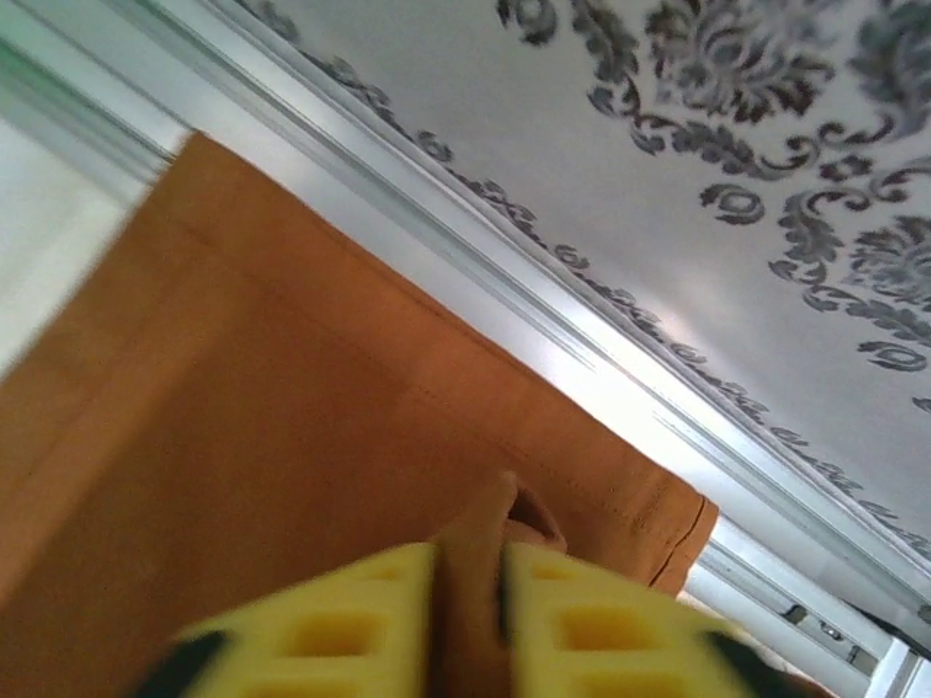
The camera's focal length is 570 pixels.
### Quick one: lateral offset from the jaws to the brown cloth seen at (248, 413)? In cm, please.
5.2 cm left

### After a 8 cm push forward along its pointing axis, is the end effector still shy of the brown cloth seen at (248, 413)?
No

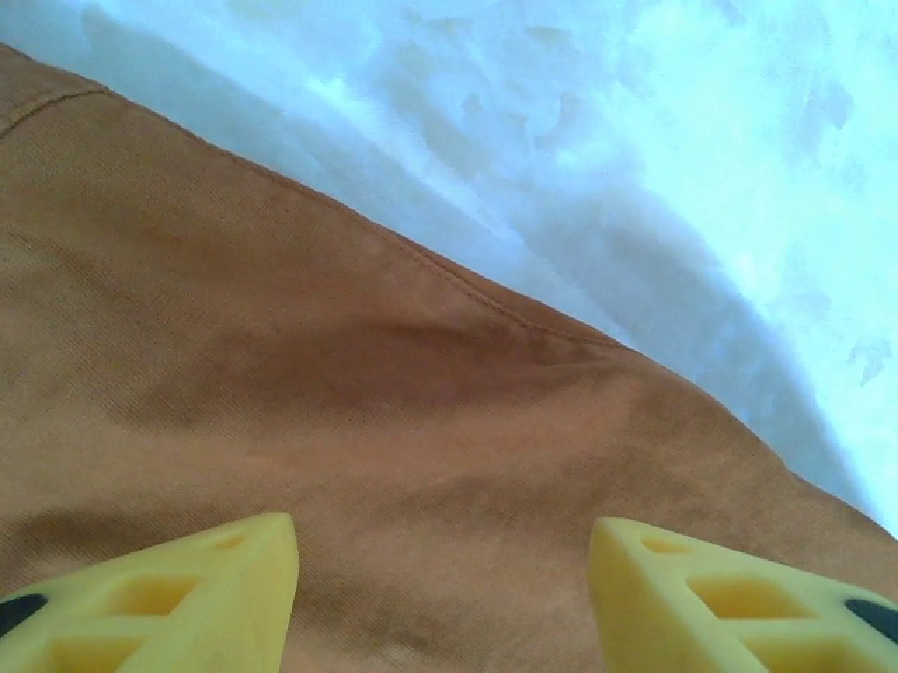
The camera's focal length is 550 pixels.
### Quick one: lateral offset from the jaws to the fabric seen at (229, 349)? In cm, please.
5.0 cm left

### After a 3 cm push forward along its pointing axis, is the end effector still shy of the fabric?
Yes

